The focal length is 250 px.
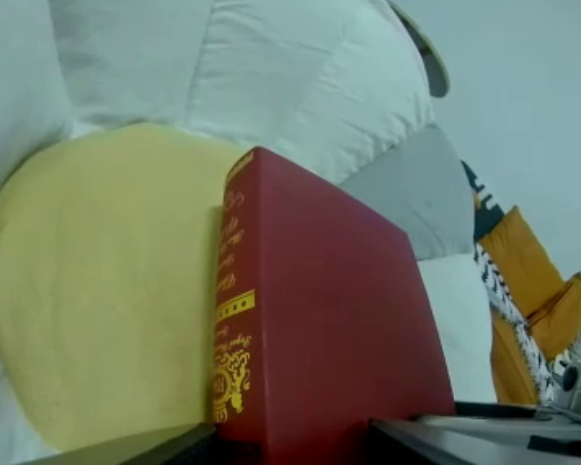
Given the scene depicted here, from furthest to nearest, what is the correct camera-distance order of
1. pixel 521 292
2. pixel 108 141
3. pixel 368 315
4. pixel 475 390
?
1. pixel 521 292
2. pixel 475 390
3. pixel 108 141
4. pixel 368 315

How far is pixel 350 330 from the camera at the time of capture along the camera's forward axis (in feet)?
0.328

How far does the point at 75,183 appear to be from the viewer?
0.122 m

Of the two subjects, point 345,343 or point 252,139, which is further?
point 252,139

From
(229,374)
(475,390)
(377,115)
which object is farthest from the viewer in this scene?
(377,115)

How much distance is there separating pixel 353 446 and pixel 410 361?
0.057 metres

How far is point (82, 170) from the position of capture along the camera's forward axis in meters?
0.133

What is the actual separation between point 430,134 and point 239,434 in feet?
1.737

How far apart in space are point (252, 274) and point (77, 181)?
0.125 meters

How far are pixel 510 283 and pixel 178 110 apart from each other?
1454 mm

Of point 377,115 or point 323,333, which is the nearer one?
point 323,333

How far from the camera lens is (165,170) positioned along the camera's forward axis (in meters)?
0.187

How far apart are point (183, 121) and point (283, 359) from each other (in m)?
0.289

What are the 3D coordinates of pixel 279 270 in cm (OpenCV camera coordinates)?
(-0.4, 1.5, 9.9)

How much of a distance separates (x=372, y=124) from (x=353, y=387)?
0.376 meters

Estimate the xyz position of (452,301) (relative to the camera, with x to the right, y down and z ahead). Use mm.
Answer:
(235, 88, 304)

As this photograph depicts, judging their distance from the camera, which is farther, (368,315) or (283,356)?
(368,315)

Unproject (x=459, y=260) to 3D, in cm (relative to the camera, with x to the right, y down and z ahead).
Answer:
(30.7, 3.7, 39.6)

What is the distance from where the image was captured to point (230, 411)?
0.232 ft

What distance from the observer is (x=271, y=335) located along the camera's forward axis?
0.083 m

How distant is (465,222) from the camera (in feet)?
1.358

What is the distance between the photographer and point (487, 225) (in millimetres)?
1142

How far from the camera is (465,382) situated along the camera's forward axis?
0.702 ft
